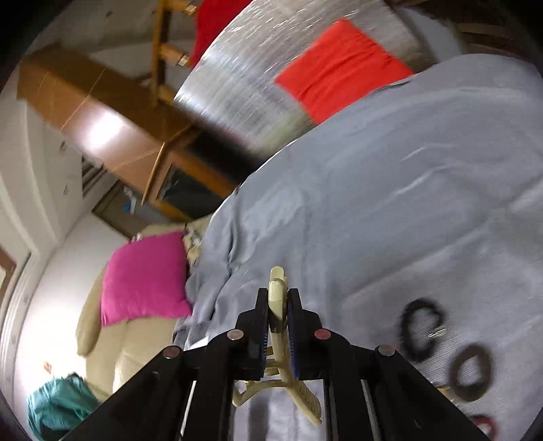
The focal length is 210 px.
Report the depth difference of the surface at (96, 245) with respect to the black scrunchie at (423, 329).
2.970 m.
Need to know if the surface at (333, 329) is further from the camera than the surface at (315, 357). Return a boolean.
True
Taking the surface at (186, 111) as the closer one, how much farther is the surface at (144, 186)?
0.140 m.
Camera-to-surface at (386, 241) range?
0.234 m.
Estimate depth: the surface at (187, 286).
0.633 m.
